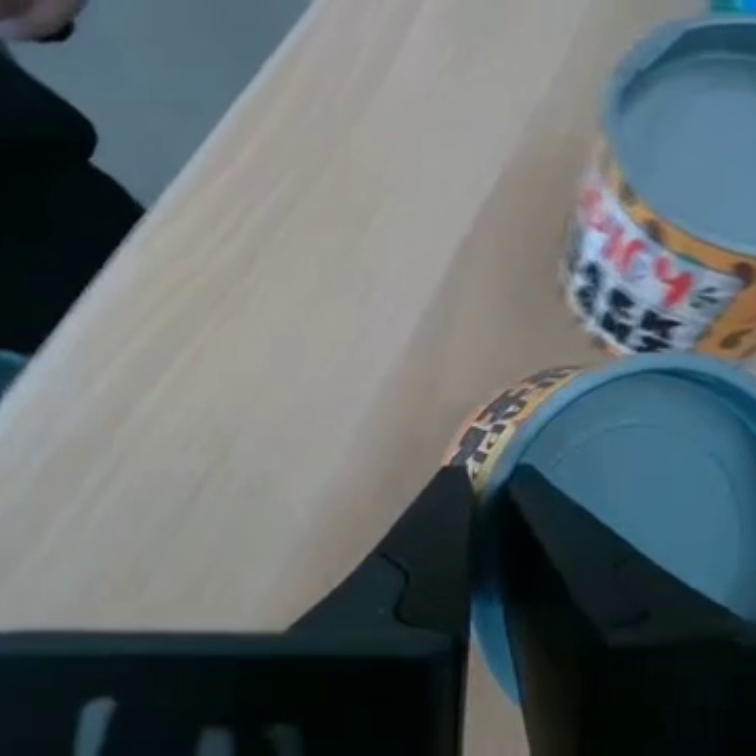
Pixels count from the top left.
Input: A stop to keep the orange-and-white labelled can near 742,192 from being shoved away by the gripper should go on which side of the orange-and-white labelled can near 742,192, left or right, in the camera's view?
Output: Right.
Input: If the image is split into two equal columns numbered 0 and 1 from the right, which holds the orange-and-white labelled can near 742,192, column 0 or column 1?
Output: Column 0.
